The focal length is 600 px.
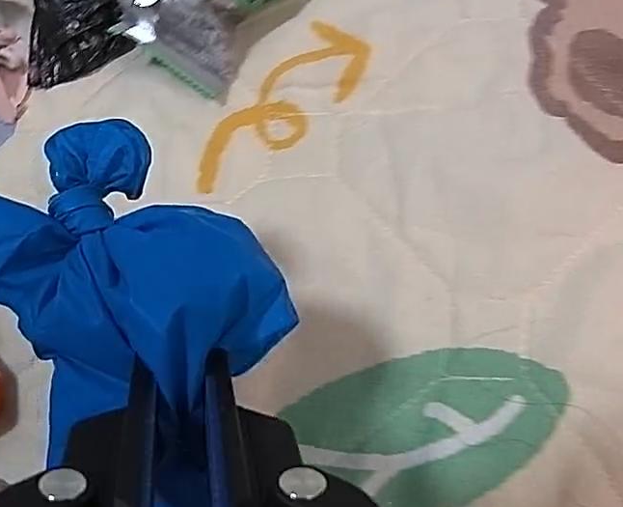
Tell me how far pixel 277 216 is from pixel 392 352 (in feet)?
0.206

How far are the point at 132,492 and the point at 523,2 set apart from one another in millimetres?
220

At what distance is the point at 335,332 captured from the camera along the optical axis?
0.193 m

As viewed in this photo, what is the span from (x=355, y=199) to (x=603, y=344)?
0.099 meters

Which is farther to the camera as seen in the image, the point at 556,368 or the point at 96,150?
the point at 556,368

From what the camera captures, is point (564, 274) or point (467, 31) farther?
point (467, 31)

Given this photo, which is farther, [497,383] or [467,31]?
[467,31]

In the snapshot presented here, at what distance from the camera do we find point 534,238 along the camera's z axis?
0.188m

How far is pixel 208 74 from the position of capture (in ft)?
0.749

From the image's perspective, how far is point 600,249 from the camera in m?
0.183

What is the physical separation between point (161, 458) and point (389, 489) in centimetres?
8.4

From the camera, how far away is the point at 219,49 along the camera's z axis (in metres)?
0.223

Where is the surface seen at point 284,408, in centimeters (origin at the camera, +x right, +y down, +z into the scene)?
(-0.7, 5.0, 18.9)

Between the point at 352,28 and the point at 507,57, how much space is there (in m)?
0.063

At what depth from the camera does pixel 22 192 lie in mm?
242

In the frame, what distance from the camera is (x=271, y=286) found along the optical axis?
12.2 centimetres

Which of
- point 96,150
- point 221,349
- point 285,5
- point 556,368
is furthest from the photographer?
point 285,5

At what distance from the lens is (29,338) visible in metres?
0.122

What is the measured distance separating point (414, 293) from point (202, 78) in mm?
119

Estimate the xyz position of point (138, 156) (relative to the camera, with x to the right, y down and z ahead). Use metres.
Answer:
(-0.042, -0.024, 0.140)

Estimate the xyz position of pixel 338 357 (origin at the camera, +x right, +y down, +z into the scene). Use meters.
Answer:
(0.009, 0.033, 0.190)

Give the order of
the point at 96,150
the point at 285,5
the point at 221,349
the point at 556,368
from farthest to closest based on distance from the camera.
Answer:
the point at 285,5
the point at 556,368
the point at 96,150
the point at 221,349

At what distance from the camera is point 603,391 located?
6.68 inches
